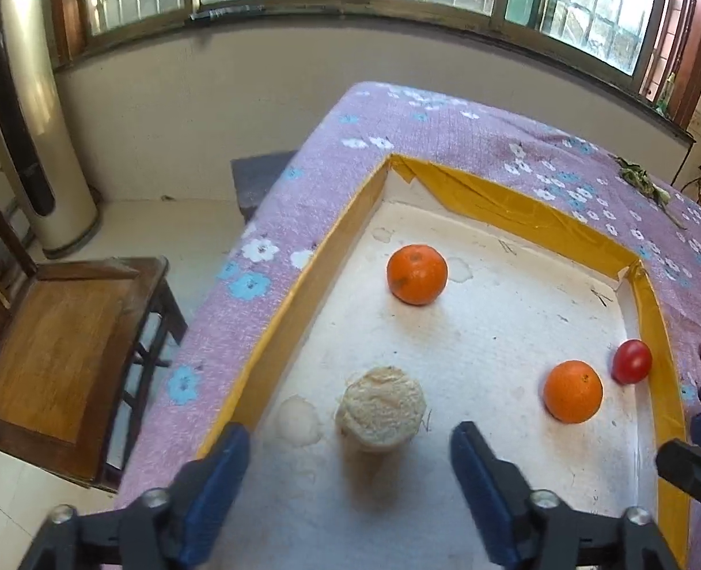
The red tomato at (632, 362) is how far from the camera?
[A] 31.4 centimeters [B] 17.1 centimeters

[B] 17.1 centimeters

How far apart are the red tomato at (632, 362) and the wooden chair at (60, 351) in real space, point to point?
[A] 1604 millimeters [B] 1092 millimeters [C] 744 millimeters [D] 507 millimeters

[C] 744 millimeters

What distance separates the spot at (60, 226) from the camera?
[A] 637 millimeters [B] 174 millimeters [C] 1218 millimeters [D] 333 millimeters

[C] 1218 millimeters

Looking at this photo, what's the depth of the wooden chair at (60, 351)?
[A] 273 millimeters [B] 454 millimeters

[B] 454 millimeters

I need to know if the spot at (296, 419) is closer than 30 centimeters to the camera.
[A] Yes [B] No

[A] Yes

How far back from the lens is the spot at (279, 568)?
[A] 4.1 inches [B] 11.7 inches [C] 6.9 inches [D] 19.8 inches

[A] 4.1 inches

